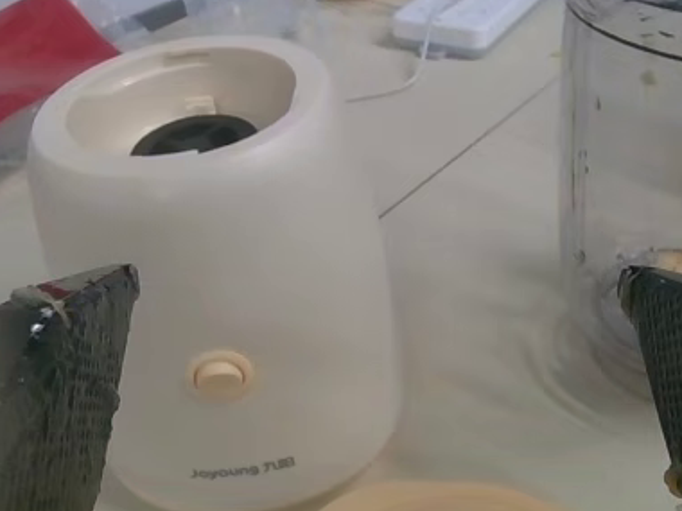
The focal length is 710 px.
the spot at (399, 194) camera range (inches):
17.1
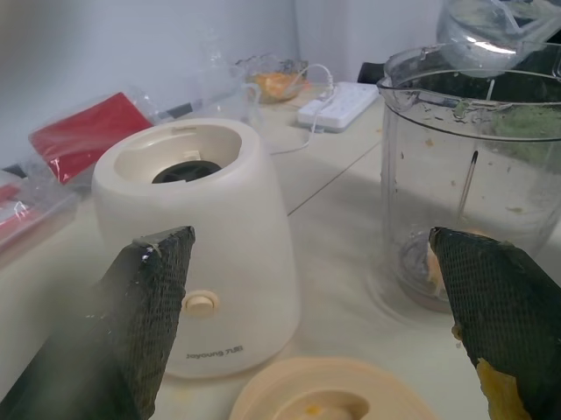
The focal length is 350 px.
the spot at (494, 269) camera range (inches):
2.9
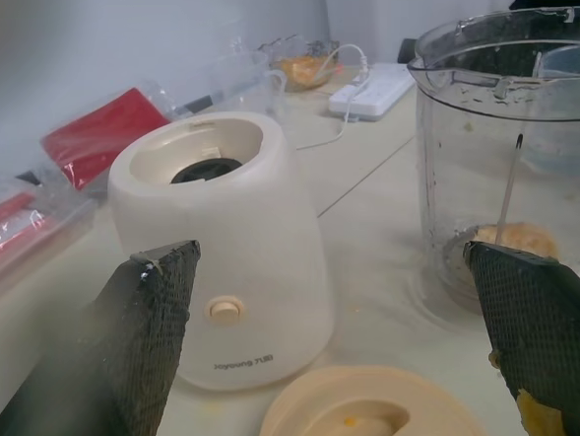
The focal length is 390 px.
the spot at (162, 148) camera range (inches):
9.6
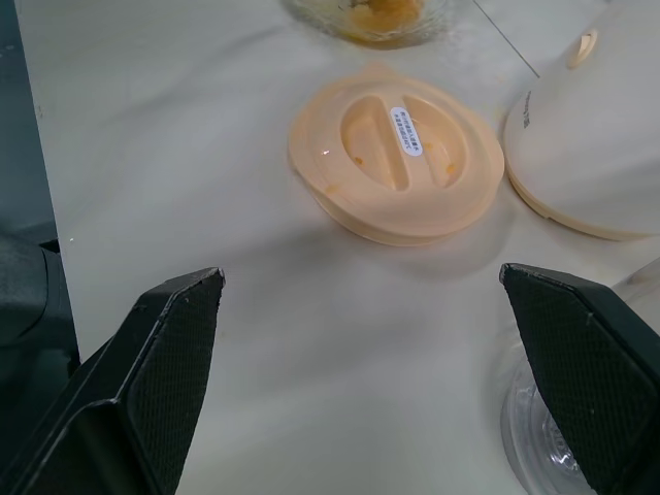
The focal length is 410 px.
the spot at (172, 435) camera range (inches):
2.6
